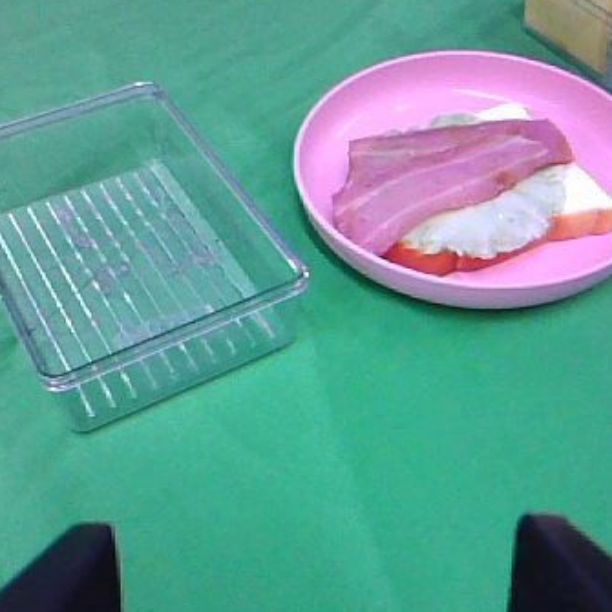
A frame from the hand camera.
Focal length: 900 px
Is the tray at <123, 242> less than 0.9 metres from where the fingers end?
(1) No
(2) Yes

(2) Yes

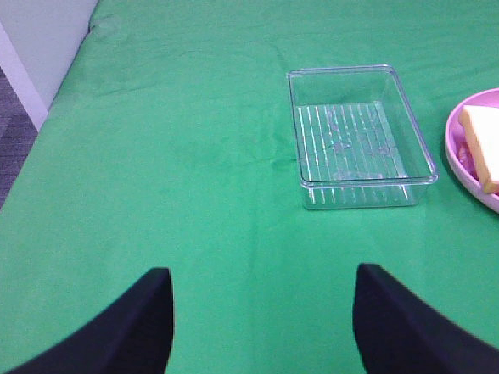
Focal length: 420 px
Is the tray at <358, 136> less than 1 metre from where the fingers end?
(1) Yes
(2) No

(1) Yes

